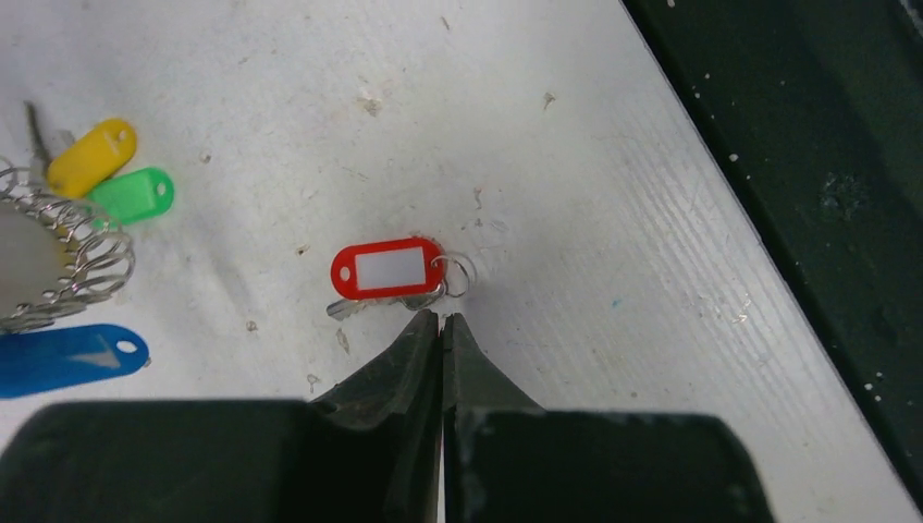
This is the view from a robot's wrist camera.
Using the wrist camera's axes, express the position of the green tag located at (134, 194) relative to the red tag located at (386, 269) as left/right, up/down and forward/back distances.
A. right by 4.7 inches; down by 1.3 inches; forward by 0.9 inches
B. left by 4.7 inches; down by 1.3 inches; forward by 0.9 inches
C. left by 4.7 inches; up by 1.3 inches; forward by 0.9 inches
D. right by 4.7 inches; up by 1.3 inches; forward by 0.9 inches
C.
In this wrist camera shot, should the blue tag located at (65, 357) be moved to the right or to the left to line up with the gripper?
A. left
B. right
B.
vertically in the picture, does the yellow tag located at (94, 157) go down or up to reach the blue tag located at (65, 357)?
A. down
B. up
A.
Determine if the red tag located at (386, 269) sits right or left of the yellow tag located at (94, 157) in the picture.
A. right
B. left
A.
